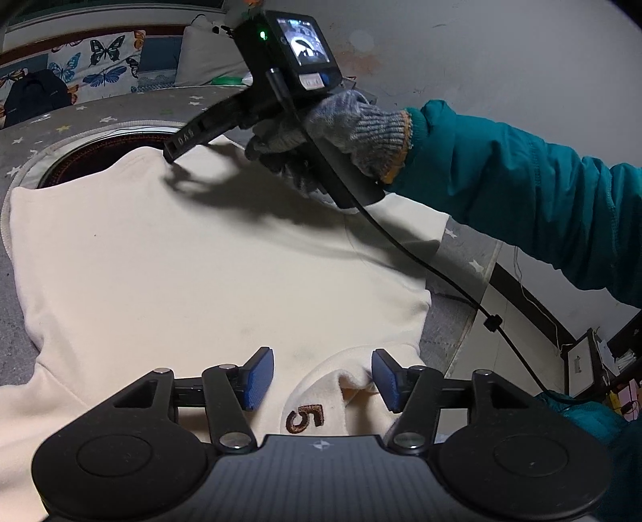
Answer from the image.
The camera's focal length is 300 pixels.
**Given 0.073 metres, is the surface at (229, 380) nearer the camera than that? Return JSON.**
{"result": false}

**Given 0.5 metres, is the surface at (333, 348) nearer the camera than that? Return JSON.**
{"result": true}

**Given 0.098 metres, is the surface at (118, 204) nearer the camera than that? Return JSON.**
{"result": false}

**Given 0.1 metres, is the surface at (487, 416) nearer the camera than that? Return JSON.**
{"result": true}

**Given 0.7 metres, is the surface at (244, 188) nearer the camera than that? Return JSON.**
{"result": true}

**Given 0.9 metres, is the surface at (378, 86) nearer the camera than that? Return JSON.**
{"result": false}

